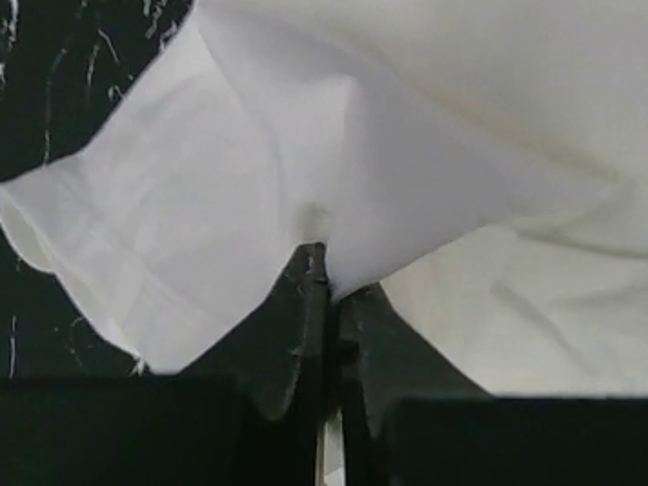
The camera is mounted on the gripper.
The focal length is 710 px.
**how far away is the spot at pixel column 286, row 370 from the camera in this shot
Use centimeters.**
8.7 centimeters

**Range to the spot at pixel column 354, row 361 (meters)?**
0.091 meters

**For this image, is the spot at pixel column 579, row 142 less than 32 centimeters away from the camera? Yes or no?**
Yes

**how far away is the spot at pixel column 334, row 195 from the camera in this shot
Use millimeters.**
180 millimeters

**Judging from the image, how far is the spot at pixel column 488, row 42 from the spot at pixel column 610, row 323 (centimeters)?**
9.3 centimeters

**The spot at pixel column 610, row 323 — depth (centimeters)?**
21.6 centimeters

